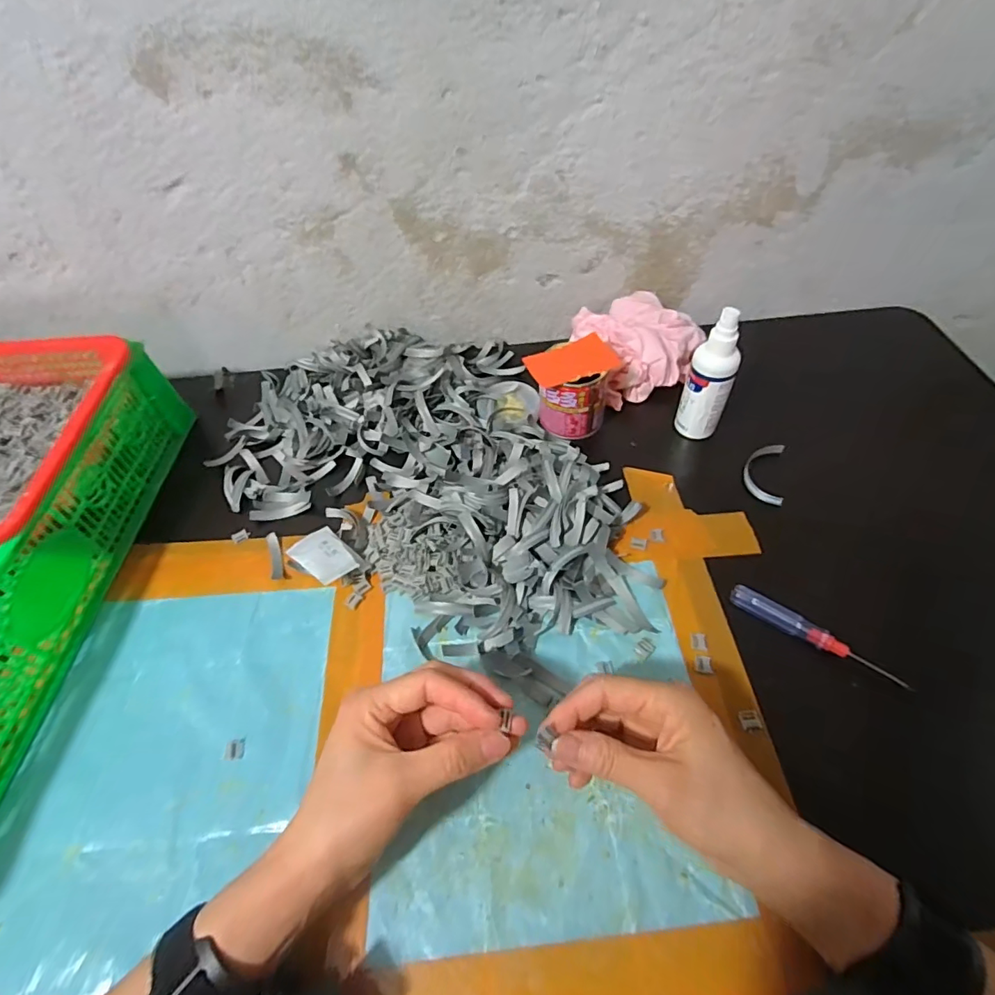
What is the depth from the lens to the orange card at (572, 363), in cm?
48.7
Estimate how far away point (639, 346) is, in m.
0.52
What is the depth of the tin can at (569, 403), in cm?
50.4
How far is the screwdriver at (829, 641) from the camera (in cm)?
37.3
